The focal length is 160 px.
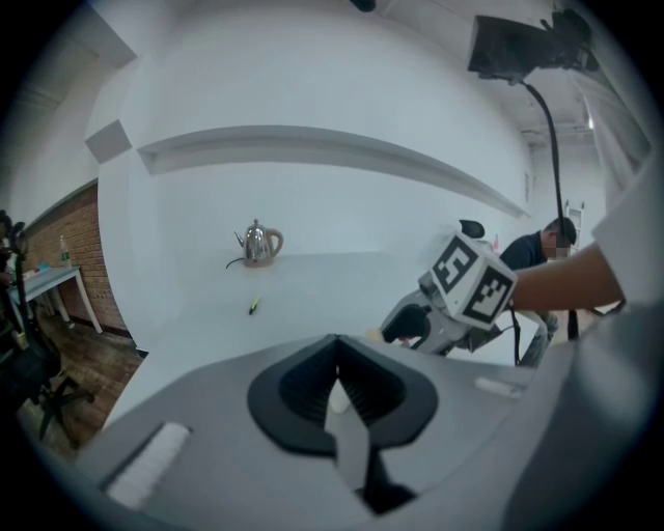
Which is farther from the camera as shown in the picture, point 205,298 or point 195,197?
point 195,197

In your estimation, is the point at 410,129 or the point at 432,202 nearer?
the point at 410,129

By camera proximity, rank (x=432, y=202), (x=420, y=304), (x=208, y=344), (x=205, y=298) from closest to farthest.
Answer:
(x=420, y=304)
(x=208, y=344)
(x=205, y=298)
(x=432, y=202)

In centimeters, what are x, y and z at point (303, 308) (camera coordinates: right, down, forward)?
(-7.3, 12.4, 40.6)

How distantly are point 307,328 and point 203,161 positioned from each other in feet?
3.345

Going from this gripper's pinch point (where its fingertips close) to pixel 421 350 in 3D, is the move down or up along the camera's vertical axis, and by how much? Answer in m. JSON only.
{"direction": "down", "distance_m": 0.051}

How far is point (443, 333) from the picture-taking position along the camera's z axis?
0.475ft

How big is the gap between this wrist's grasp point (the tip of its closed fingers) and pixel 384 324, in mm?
165

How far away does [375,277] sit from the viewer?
0.626 meters

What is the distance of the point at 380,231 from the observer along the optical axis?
103.1 centimetres

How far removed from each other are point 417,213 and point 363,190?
1.549ft

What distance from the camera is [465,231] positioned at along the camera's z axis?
101.6 centimetres

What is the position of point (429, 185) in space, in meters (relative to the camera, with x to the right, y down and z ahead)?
(0.748, -0.589, 1.017)

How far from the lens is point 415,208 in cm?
104.7

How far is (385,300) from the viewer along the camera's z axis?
455 millimetres

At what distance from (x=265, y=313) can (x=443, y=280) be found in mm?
382

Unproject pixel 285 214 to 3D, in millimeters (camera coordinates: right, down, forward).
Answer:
(-255, -273, 854)

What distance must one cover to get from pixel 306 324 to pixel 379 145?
1000 millimetres

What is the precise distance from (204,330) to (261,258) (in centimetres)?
49.2

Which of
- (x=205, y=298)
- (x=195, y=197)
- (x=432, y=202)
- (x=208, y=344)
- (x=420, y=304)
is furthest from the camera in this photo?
(x=432, y=202)

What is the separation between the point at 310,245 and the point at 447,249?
2.714 ft

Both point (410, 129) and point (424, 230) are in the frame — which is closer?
point (410, 129)

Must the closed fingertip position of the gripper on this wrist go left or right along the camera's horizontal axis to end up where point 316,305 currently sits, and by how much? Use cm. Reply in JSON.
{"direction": "left", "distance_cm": 4.6}

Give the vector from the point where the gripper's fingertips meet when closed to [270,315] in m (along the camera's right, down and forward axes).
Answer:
(-0.158, 0.080, 0.256)

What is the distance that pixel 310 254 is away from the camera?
37.67 inches

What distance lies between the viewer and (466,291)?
0.375ft

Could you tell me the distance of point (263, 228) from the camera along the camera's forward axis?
739mm
